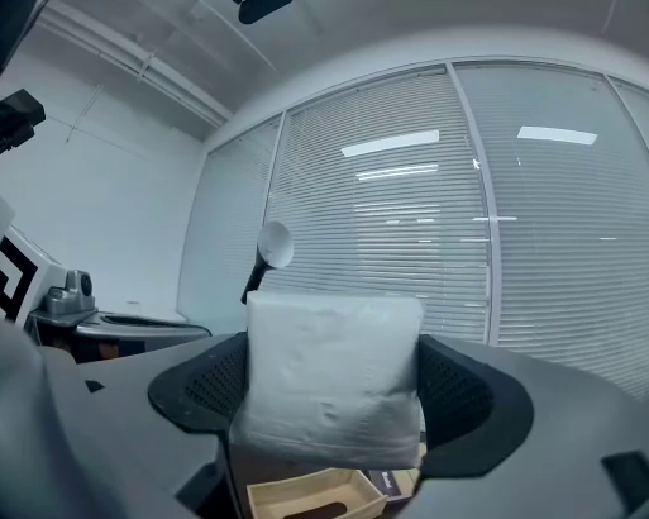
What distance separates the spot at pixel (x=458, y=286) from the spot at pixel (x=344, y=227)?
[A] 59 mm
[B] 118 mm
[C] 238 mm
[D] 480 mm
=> D
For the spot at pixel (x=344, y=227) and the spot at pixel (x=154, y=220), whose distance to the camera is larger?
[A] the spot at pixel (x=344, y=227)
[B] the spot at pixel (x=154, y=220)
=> B
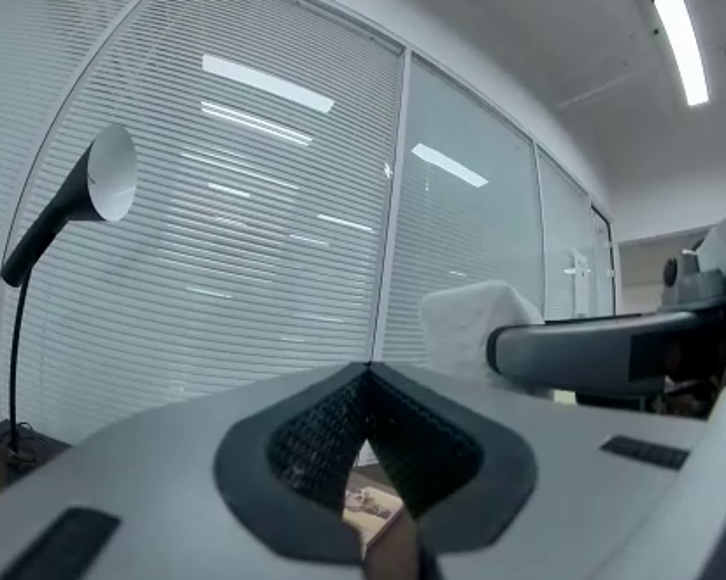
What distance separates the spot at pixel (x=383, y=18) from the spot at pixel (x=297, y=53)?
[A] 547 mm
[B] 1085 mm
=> A
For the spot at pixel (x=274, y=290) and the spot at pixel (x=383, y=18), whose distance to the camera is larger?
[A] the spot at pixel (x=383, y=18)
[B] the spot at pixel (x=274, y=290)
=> A
